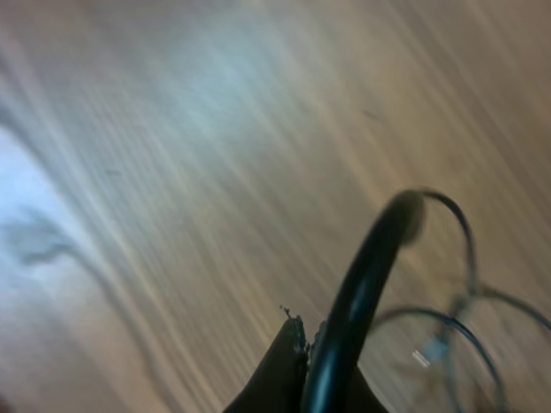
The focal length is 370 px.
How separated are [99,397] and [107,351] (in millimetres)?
40

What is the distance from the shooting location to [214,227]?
1.076 ft

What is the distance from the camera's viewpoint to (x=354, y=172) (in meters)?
0.330

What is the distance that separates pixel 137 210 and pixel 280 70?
0.172 meters

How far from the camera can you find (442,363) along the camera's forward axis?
335 millimetres

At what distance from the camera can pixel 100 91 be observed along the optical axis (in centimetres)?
32.4

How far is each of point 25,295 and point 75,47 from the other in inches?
8.21

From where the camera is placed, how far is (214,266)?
1.078ft

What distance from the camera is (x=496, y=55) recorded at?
332 mm

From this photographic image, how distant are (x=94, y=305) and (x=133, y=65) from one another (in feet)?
0.670

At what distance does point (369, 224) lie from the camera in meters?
0.331

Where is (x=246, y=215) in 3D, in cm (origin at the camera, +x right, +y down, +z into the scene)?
(-2.4, 0.7, 32.8)

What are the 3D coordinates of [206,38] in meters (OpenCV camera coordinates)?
(-0.058, -0.144, 0.325)

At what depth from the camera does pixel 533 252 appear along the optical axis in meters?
0.336

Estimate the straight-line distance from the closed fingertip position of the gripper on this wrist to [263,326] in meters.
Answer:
0.247

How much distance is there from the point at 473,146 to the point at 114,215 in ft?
1.072

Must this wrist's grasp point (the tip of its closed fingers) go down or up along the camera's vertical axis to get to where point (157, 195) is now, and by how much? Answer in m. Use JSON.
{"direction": "up", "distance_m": 0.043}

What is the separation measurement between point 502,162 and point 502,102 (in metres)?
0.057

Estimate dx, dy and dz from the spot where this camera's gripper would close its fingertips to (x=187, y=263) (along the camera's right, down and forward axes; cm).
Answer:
(-8.3, 1.5, 23.3)

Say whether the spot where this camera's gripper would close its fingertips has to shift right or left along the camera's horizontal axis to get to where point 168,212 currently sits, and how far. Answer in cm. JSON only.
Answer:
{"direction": "left", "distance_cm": 9.9}

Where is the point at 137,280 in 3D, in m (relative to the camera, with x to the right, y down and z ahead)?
(-0.116, 0.063, 0.327)

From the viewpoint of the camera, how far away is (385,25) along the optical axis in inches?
12.93
